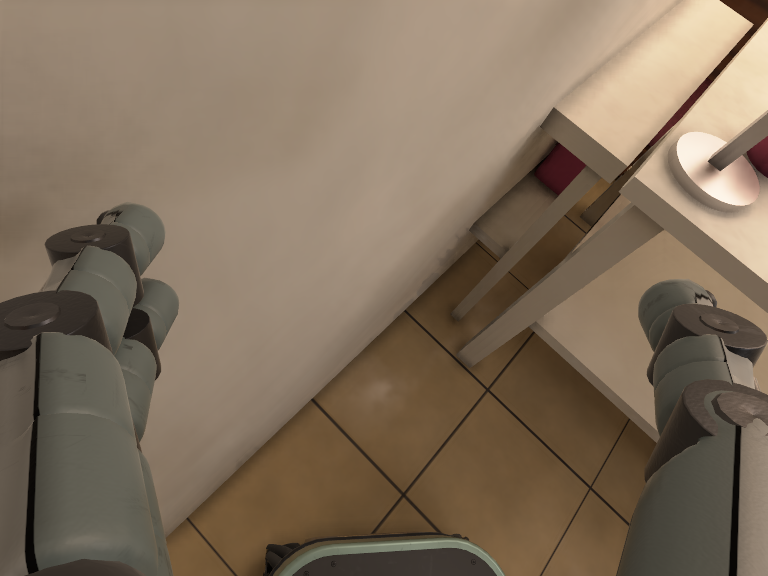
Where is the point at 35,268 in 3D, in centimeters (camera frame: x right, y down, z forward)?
(-11.4, -0.6, 14.7)

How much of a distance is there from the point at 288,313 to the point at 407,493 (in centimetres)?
76.7

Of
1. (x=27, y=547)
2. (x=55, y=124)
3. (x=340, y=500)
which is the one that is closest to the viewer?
(x=27, y=547)

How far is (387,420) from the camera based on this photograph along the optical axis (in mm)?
1078

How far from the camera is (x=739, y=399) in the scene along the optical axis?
0.08 metres

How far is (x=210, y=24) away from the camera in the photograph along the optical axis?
0.13m

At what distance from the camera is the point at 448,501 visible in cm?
102.9

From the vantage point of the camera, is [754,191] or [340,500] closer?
[754,191]

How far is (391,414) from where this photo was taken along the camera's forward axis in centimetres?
108.6

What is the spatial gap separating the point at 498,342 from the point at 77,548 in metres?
1.03

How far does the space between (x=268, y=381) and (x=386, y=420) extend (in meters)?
0.58

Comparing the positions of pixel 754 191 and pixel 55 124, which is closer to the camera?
pixel 55 124

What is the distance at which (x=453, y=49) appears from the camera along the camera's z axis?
0.27 metres

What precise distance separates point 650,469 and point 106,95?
0.16 meters

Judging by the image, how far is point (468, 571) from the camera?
0.75 metres

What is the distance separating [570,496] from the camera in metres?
1.10

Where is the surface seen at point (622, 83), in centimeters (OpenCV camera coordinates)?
(39.6, -34.0, 74.7)

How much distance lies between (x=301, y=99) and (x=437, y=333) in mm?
1054

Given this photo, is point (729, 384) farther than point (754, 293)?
No

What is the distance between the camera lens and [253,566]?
89.3cm

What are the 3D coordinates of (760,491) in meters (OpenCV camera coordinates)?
(0.051, 0.027, 0.060)

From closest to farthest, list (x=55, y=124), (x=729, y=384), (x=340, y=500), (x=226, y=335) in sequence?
(x=729, y=384) < (x=55, y=124) < (x=226, y=335) < (x=340, y=500)

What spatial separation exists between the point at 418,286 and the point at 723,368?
97.0 centimetres
